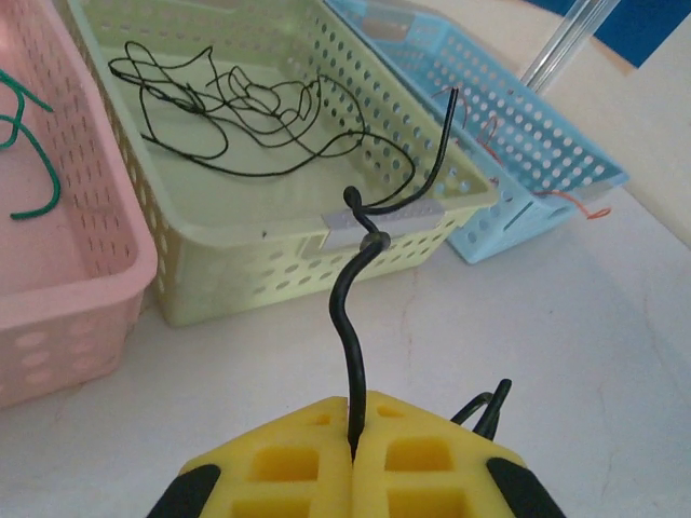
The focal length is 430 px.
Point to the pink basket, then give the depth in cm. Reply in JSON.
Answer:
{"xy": [64, 313], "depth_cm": 11.8}

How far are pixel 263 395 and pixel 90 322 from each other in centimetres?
9.5

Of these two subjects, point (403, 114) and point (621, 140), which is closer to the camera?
point (403, 114)

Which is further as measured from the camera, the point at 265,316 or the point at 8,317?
the point at 265,316

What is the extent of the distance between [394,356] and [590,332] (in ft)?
0.676

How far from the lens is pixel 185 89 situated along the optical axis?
34.2cm

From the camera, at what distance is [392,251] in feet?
0.885

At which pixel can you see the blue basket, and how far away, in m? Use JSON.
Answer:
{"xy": [518, 140], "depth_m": 0.485}

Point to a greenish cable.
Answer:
[55, 186]

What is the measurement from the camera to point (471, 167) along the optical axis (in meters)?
0.283

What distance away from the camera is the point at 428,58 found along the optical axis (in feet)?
1.752

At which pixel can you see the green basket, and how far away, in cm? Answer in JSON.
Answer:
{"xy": [247, 254], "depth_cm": 17.9}

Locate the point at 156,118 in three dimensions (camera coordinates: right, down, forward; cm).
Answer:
(-13.9, -10.3, 30.9)

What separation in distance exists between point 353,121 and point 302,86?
84 mm

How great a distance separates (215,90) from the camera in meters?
0.362

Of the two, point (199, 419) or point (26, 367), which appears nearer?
point (26, 367)

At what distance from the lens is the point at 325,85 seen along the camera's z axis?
0.388m

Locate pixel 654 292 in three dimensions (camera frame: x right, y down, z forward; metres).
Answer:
(0.337, 0.038, 0.459)

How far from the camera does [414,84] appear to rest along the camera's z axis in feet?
1.112

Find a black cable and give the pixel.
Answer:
(338, 310)

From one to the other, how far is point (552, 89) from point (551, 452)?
0.688m

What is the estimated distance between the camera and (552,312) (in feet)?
1.179
